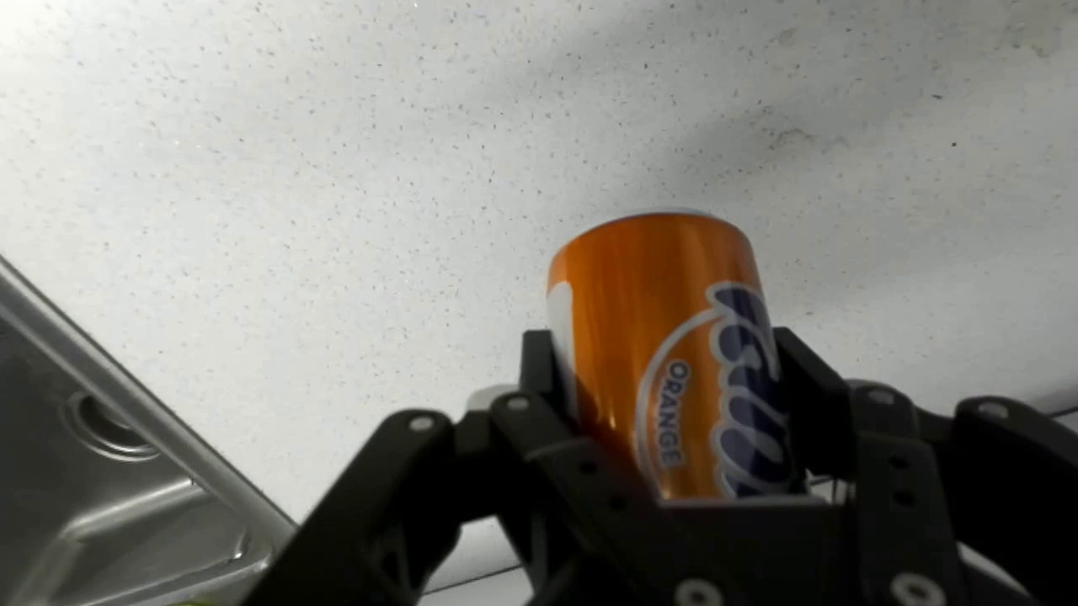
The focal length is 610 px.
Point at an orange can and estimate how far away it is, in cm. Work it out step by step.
Pixel: (665, 295)
Endpoints: (564, 376), (774, 343)
Span in the image = sqrt((774 - 564)^2 + (376 - 343)^2) = 213 px
Real span: about 4.9 cm
Distance from the camera = focal length * real span / span in the image = 610 * 4.9 / 213 = 14.0 cm
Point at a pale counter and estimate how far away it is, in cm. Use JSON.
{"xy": [337, 203], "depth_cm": 41.1}
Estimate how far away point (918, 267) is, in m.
0.44
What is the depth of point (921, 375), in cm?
49.7
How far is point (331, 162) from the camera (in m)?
0.40
